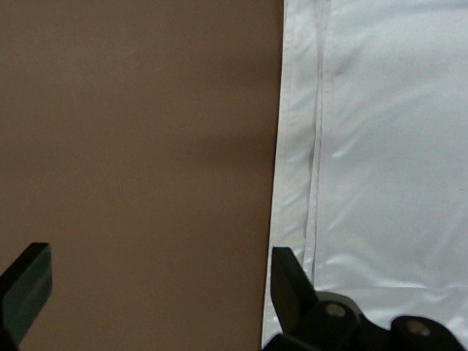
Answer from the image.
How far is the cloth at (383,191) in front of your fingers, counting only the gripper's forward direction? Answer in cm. about 26.0 cm
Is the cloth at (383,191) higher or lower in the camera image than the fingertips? higher
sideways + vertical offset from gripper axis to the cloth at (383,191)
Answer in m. right by 0.236 m; down by 0.039 m
